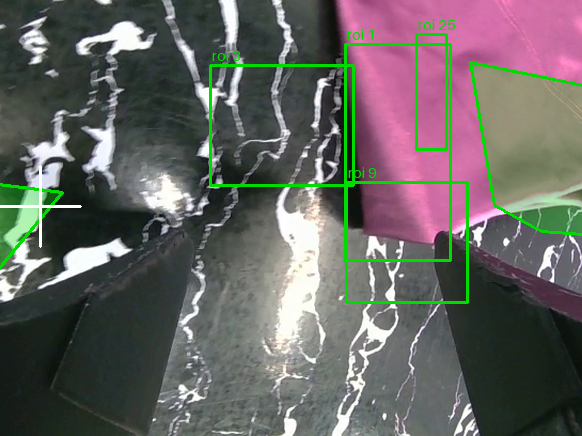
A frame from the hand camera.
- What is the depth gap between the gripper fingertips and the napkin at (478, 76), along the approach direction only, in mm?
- 104 mm along the approach axis.
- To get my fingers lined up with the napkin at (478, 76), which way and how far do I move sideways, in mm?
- I'd say 84 mm right.
